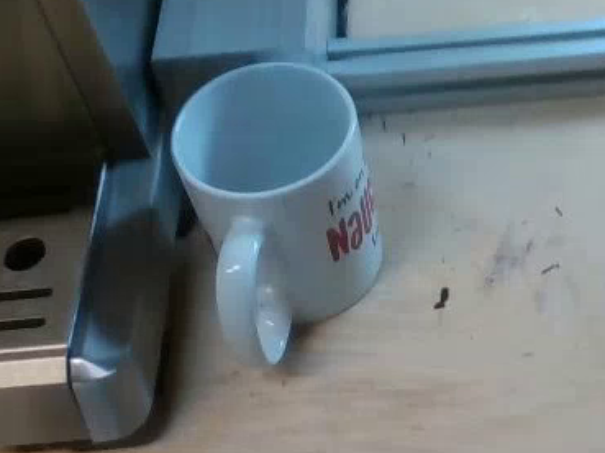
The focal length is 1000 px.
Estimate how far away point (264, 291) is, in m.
0.43
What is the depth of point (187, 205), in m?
0.53
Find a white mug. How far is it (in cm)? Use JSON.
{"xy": [282, 194], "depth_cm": 41.4}
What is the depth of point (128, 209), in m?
0.47
